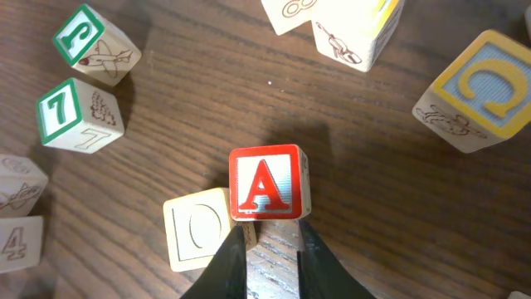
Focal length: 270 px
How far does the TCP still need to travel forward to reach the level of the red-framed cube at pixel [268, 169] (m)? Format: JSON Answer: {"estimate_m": 0.023}
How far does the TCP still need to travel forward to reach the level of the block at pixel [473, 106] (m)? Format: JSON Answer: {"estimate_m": 0.018}
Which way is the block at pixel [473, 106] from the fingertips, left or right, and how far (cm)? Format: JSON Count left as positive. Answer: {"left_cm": -7.3}
